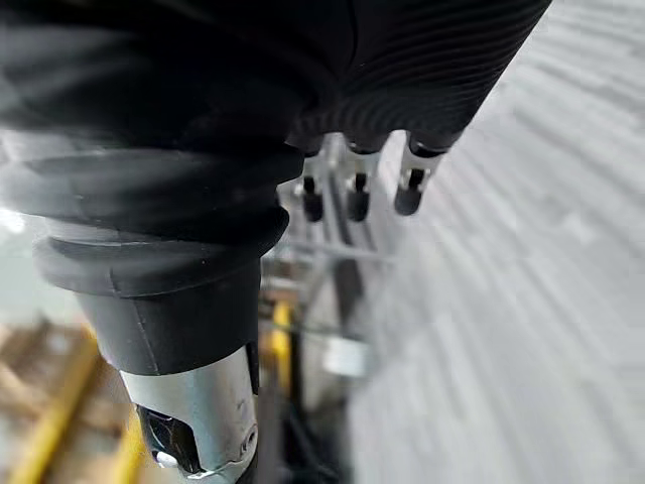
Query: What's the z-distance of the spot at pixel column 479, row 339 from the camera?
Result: 85.1cm
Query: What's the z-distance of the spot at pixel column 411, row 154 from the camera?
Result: 12.9cm
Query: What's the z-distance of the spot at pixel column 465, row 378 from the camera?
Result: 87.3cm
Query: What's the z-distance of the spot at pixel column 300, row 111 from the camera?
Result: 7.2cm
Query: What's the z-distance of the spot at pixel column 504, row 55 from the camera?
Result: 7.4cm
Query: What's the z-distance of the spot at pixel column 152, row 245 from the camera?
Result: 5.8cm
